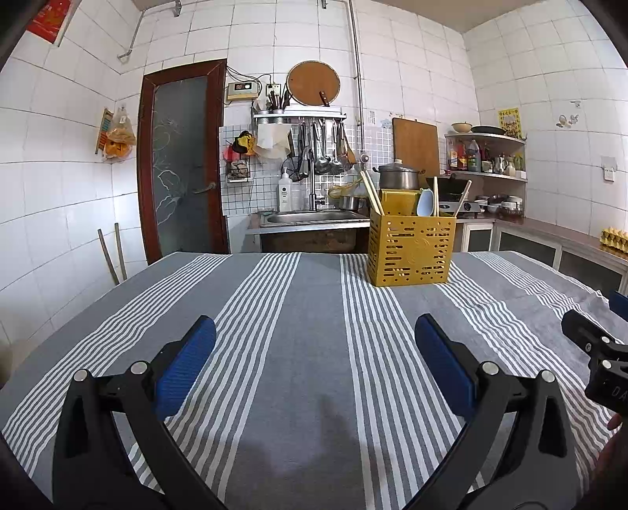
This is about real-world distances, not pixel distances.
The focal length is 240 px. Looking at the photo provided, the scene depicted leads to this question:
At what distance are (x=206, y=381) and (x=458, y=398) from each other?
0.728ft

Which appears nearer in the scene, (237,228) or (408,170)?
(408,170)

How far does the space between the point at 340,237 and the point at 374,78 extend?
1.309 metres

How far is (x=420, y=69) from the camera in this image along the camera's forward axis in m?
1.499

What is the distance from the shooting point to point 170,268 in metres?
0.488

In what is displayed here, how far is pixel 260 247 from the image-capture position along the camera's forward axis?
1.022 m

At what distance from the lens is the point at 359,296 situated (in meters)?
0.382

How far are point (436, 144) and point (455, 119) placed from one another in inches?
16.48

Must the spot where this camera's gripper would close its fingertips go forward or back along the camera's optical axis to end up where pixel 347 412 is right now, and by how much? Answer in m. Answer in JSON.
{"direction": "forward", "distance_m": 0.040}

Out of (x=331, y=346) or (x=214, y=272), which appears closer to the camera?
(x=331, y=346)

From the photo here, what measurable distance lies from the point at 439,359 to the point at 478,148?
2.145 meters

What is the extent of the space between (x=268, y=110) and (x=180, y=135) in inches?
24.74

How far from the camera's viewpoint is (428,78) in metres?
1.533

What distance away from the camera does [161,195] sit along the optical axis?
1.406m

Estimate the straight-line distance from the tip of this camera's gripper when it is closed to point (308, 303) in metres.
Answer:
0.237

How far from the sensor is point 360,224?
1.079m

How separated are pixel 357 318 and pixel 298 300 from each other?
0.100 meters

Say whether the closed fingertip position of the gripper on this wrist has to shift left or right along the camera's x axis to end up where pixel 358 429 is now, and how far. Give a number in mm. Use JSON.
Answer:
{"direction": "right", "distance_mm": 36}

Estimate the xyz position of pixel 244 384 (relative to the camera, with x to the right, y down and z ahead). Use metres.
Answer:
(-0.067, 0.129, 0.201)

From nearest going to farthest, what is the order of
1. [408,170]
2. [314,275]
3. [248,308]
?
[248,308], [314,275], [408,170]

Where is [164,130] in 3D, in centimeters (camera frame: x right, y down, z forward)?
(-103.2, -82.2, 129.0)

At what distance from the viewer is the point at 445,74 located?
154.7 centimetres

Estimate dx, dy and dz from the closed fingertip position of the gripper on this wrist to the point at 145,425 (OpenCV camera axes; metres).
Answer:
(-0.045, 0.013, -0.090)

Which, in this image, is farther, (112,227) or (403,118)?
(403,118)

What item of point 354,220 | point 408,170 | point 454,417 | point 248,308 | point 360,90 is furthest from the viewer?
point 360,90

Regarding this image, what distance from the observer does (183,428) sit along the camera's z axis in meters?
0.137

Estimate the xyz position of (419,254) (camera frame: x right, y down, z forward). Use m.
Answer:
(0.188, 0.008, 0.405)
